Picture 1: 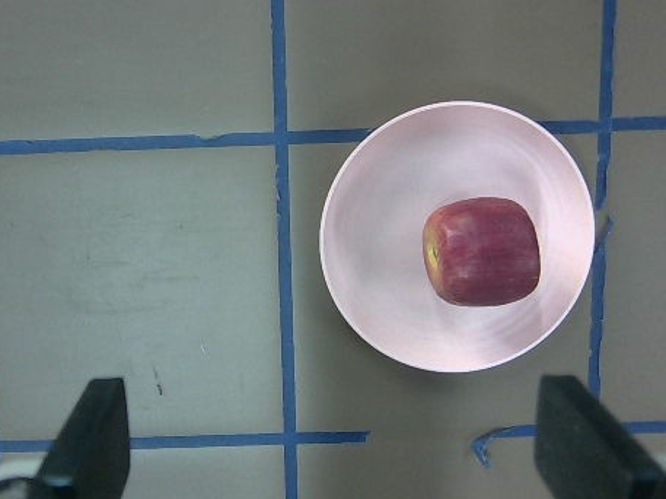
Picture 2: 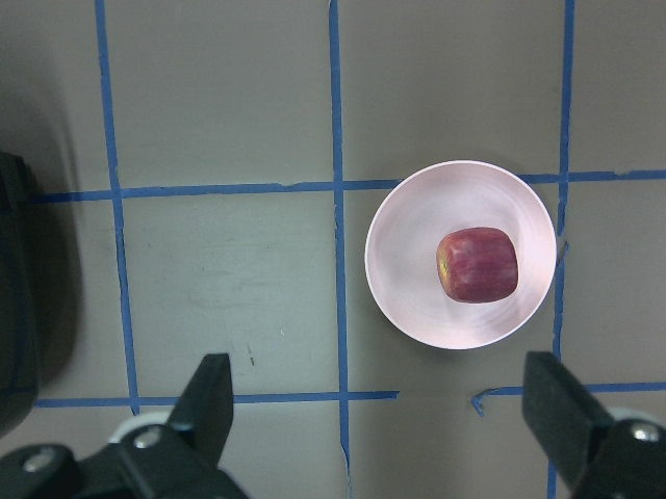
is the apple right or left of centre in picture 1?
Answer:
right
